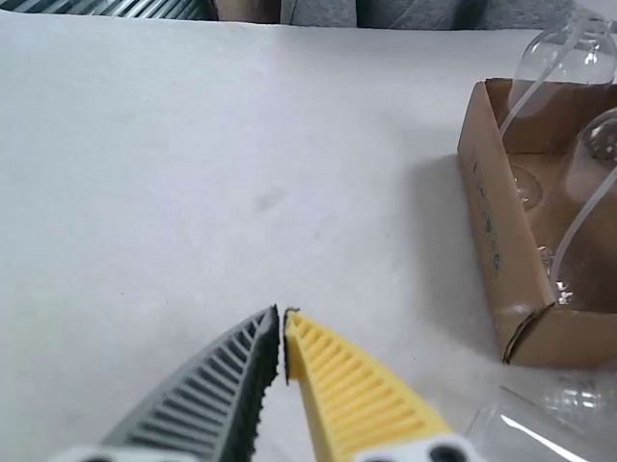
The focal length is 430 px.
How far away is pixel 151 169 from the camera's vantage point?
0.363m

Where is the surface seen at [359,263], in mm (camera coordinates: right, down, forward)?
(34, 21, 299)

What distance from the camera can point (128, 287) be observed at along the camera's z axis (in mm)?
289

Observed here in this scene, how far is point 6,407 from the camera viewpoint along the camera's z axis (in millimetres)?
239

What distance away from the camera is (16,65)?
48.4cm

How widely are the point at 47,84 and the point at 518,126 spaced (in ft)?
1.518

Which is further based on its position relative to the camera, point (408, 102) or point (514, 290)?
point (408, 102)

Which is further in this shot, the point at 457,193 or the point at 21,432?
the point at 457,193

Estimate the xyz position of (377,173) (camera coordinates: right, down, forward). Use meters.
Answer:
(0.055, -0.049, 0.354)

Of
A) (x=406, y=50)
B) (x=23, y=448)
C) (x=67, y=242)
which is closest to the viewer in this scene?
(x=23, y=448)

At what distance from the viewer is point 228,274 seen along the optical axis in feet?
0.963

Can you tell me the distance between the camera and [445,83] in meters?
0.437

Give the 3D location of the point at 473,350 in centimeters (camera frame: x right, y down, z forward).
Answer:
(9.7, 6.9, 25.8)

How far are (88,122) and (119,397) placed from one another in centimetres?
27.6

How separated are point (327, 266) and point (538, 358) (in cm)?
13.6

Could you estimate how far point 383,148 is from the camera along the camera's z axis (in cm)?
37.4

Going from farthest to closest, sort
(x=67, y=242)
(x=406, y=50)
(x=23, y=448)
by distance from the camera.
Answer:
(x=406, y=50) → (x=67, y=242) → (x=23, y=448)

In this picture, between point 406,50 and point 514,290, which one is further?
point 406,50

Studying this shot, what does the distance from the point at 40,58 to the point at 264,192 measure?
0.349 meters

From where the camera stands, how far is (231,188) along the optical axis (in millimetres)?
347

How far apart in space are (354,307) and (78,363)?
167mm

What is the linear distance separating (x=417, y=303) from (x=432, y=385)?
5.2 centimetres

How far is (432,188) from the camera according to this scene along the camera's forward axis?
342 millimetres
